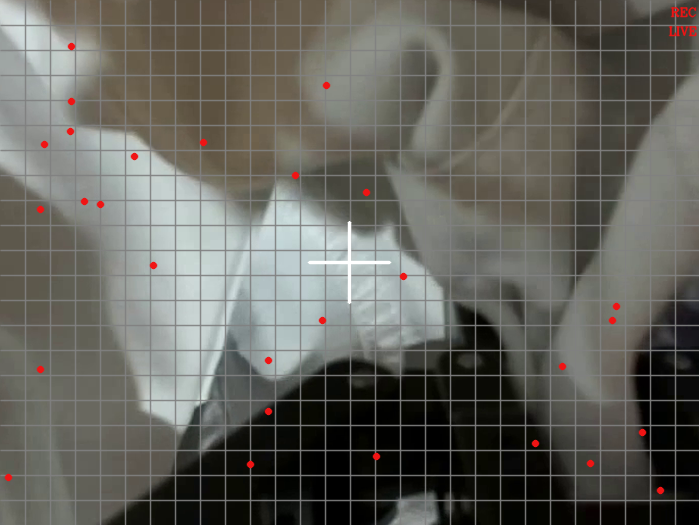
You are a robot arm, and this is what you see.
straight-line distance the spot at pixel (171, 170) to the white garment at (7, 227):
3.1 centimeters
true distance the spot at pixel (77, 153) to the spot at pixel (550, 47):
8.8 centimeters
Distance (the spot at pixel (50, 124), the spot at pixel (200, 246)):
3.5 centimeters
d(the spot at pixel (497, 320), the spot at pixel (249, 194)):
5.3 centimeters
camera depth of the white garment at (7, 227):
13.9 centimeters
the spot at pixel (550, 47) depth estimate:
13.1 centimeters
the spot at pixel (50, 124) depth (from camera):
13.6 centimeters
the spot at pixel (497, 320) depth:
13.5 centimeters
